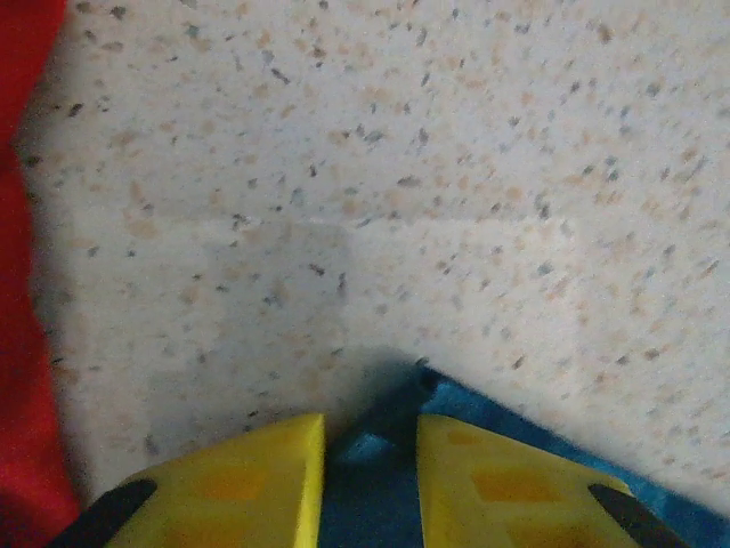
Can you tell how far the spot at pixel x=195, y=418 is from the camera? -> approx. 9.0 centimetres
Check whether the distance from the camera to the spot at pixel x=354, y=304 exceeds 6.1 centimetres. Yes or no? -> yes
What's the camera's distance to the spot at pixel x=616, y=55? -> approx. 10.7 centimetres
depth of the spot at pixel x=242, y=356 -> approx. 9.2 centimetres
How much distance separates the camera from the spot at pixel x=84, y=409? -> approx. 8.6 centimetres
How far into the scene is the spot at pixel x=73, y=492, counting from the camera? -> approx. 8.5 centimetres
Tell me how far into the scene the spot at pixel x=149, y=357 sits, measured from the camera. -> approx. 8.8 centimetres
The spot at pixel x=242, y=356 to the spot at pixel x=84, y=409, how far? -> approx. 3.2 centimetres
